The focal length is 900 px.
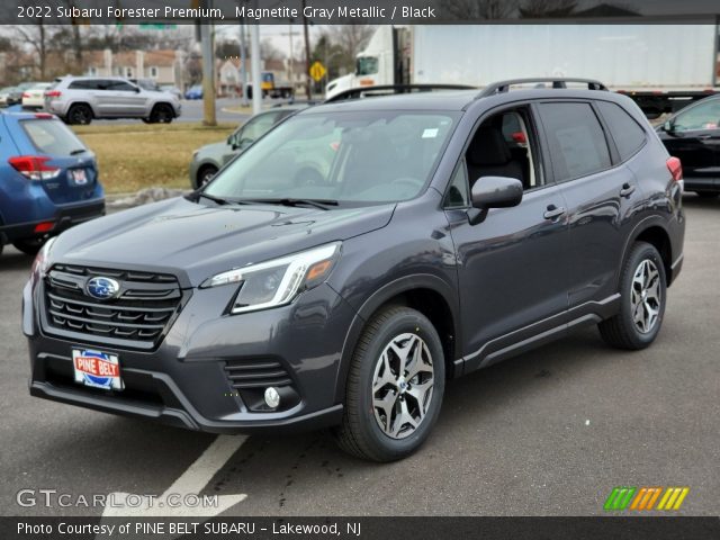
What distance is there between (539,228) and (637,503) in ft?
5.78

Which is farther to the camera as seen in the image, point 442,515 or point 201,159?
point 201,159

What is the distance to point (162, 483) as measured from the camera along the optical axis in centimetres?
412

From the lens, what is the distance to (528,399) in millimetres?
5246

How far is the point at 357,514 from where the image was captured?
3.76 meters

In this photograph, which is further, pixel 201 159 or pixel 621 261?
pixel 201 159

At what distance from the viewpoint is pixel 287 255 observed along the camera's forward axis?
153 inches

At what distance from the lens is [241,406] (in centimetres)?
382

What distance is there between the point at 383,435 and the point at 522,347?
1273mm

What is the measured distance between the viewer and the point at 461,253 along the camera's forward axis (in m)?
4.56

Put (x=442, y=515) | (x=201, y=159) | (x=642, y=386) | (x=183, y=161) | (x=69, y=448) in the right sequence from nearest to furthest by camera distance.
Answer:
(x=442, y=515), (x=69, y=448), (x=642, y=386), (x=201, y=159), (x=183, y=161)

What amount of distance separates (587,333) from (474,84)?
65.4 ft

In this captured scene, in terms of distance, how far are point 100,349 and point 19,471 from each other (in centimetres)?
86

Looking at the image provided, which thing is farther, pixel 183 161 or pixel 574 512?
pixel 183 161

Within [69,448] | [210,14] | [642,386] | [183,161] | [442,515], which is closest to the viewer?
[442,515]

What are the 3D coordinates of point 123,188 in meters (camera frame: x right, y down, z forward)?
(-4.35, -1.50, 16.52)

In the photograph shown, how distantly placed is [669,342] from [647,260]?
27.8 inches

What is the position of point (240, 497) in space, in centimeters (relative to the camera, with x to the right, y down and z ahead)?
(-53, 100, 396)

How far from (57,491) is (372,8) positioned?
19413mm

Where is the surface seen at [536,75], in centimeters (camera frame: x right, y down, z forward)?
(497, -548, 2539)

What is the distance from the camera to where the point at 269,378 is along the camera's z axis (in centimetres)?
379

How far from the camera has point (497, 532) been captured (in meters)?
3.59

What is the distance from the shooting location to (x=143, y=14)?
2317cm
